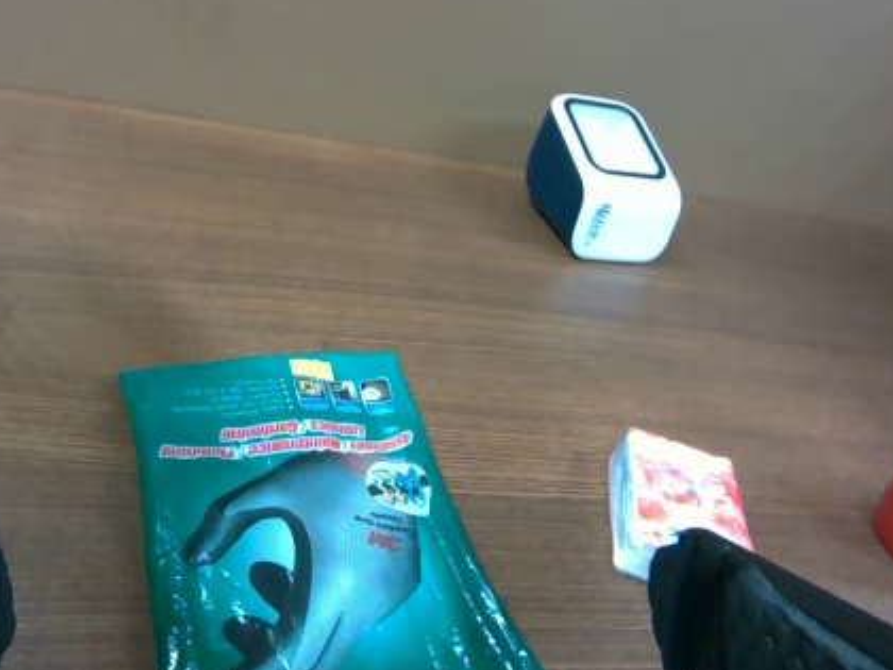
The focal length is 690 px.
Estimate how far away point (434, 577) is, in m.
0.262
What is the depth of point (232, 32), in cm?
55.2
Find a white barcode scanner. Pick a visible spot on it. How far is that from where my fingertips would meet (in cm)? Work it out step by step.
Where the fingertips would meet: at (337, 566), depth ~ 9.5 cm
White barcode scanner: at (602, 181), depth ~ 50.6 cm
Forward = object depth - fingertip depth = 50.6 - 9.5 = 41.1 cm
Right of the fingertips ~ 19.1 cm
Down from the fingertips ~ -13.7 cm
Distance = sqrt(forward**2 + right**2 + down**2) = sqrt(41.1**2 + 19.1**2 + (-13.7)**2) = 47.3 cm
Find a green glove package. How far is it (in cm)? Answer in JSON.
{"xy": [324, 598], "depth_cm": 24.4}
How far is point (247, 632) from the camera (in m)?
0.230
